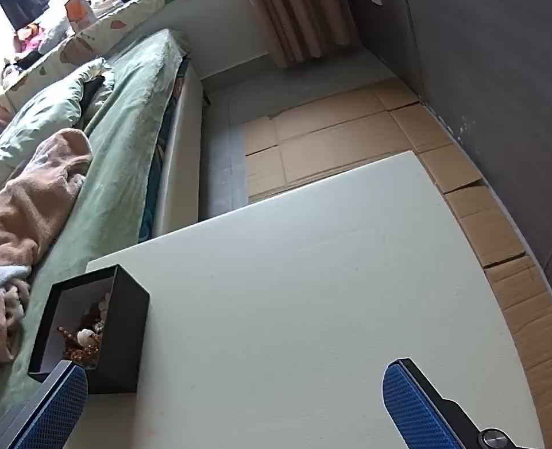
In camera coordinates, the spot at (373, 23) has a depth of 130.4 cm.
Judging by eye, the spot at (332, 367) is 25.5 cm from the camera.
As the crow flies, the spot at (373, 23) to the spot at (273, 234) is 135.3 cm.
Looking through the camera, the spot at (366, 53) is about 155.8 cm away.
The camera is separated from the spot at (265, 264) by 34.3 cm.
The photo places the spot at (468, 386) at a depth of 20.5 cm.
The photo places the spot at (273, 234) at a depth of 36.6 cm.
